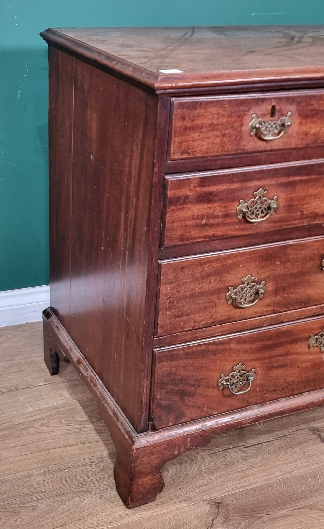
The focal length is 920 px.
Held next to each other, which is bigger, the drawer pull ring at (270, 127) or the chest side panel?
chest side panel

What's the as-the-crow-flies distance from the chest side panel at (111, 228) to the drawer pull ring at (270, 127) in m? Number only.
0.38

